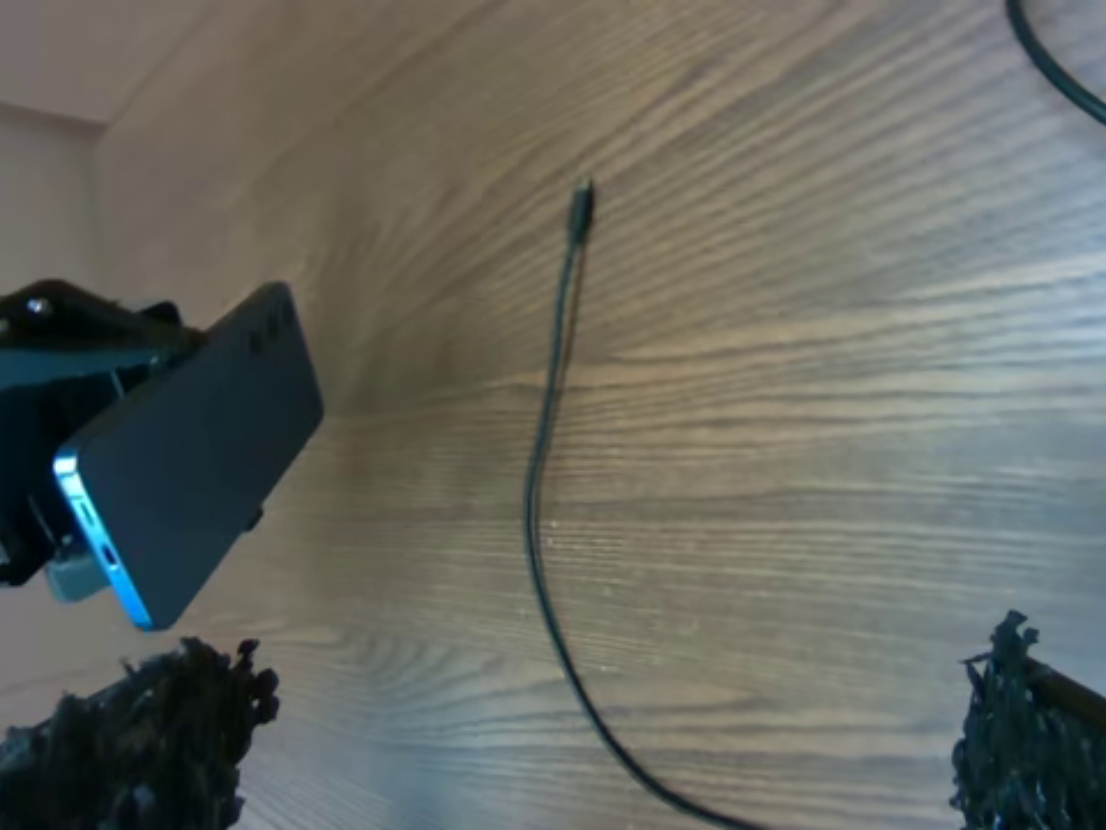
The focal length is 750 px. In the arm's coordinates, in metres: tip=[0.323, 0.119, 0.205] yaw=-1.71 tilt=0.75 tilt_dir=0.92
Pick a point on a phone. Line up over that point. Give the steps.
Phone: pixel (197, 471)
Where the gripper would land: (1006, 469)
Offset right in the image: about -0.233 m
Offset up in the image: about -0.003 m
Image right, in the arm's axes = (cos(yaw), sin(yaw)) = (cos(-1.71), sin(-1.71)) = (-0.139, -0.990)
Image up, in the arm's axes = (-sin(yaw), cos(yaw)) = (0.990, -0.139)
Move = offset right * image right + offset up * image up = -0.233 * (-0.139, -0.990) + (-0.003) * (0.990, -0.139) = (0.029, 0.231) m
Target = tip + move = (0.323, 0.119) + (0.029, 0.231) = (0.352, 0.350) m
Length of the move = sqrt(0.029^2 + 0.231^2) = 0.233 m
Lined up before moving (within 0.02 m)? 0.233 >= 0.02, so no
